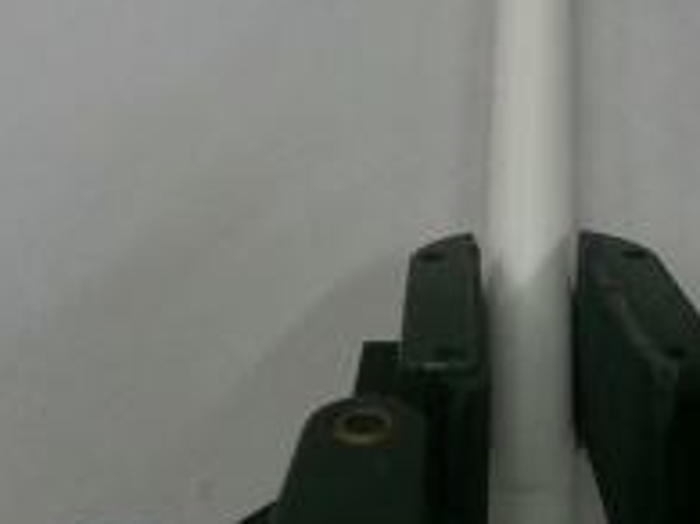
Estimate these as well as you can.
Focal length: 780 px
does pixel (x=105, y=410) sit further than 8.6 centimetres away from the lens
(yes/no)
yes
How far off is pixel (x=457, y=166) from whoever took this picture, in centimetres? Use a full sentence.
Pixel (x=457, y=166) is at a depth of 12.4 centimetres.
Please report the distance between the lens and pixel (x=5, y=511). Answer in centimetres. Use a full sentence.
From where the picture was taken, pixel (x=5, y=511) is about 11.3 centimetres away.
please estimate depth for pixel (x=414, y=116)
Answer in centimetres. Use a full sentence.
Seen from the camera, pixel (x=414, y=116) lies at a depth of 12.9 centimetres.
